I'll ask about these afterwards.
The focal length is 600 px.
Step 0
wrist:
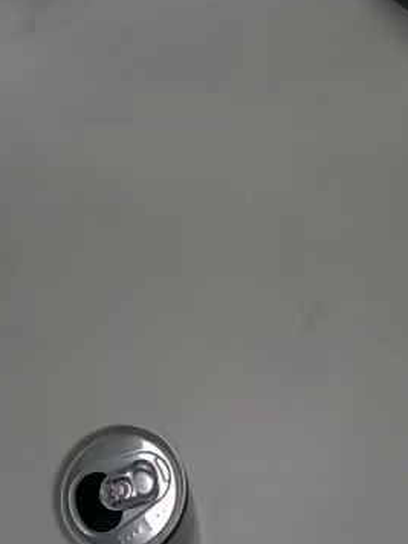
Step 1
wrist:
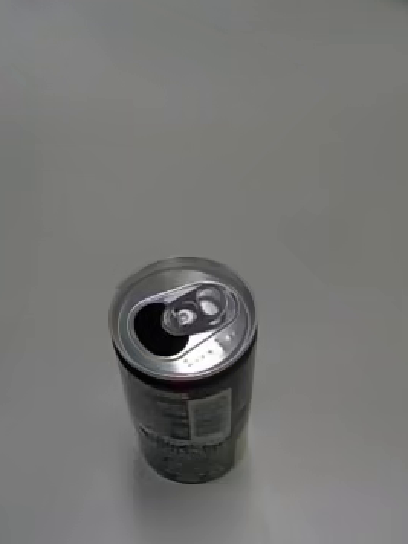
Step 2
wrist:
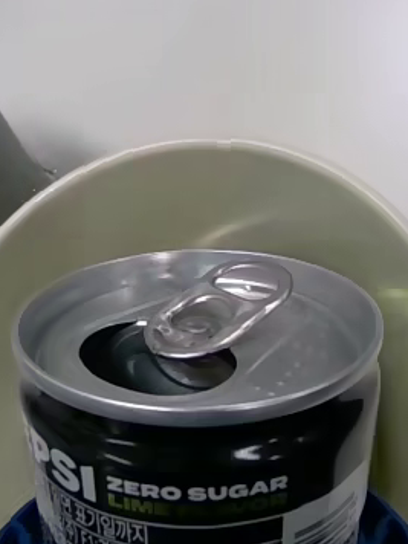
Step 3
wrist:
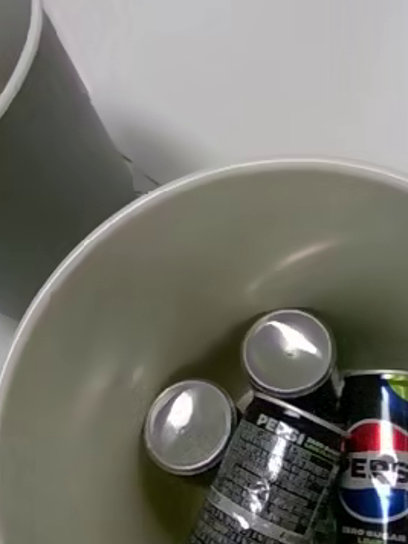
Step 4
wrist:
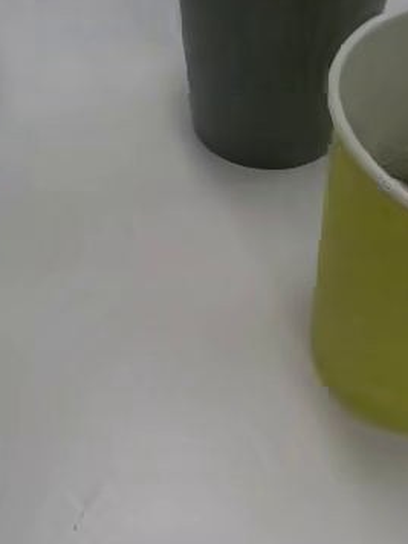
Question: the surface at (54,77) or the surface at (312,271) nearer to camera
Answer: The surface at (312,271).

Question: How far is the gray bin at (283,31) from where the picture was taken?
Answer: 47.0 centimetres or so.

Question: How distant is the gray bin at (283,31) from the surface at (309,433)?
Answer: Around 30.5 centimetres, point to point.

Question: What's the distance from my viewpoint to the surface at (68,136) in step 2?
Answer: I'd say 56.1 centimetres.

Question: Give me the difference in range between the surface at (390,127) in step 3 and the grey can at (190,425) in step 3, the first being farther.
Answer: Looks like 17.4 centimetres.

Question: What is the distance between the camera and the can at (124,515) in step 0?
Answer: Roughly 22.3 centimetres from the viewpoint.

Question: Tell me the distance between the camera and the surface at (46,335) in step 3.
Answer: Approximately 24.3 centimetres.

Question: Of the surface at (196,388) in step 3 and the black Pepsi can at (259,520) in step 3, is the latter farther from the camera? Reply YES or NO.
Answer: NO

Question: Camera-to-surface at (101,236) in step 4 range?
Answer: I'd estimate 53.7 centimetres.

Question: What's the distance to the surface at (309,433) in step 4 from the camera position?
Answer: It's 42.6 centimetres away.

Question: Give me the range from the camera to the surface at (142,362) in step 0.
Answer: Its depth is about 36.5 centimetres.

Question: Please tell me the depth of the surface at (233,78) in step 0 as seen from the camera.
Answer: Close to 50.7 centimetres.

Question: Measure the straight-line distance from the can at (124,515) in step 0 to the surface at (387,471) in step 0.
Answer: I'd say 16.6 centimetres.

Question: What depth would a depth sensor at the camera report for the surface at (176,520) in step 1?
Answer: Somewhere near 25.9 centimetres.

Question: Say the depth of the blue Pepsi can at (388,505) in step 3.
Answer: The camera is 27.2 centimetres from the blue Pepsi can at (388,505) in step 3.

